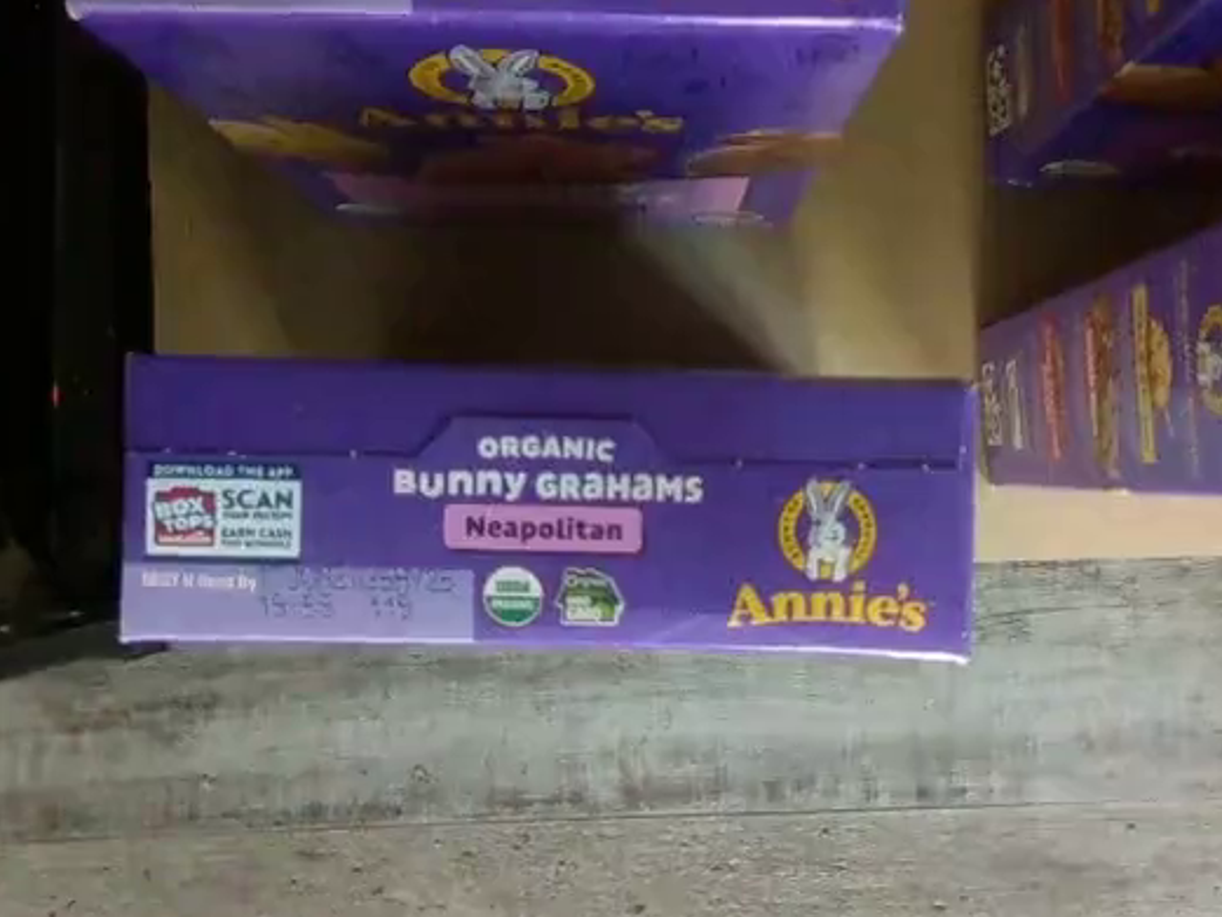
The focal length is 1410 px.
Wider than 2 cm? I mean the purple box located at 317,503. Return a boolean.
True

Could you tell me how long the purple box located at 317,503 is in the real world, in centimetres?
Roughly 13.4 cm.

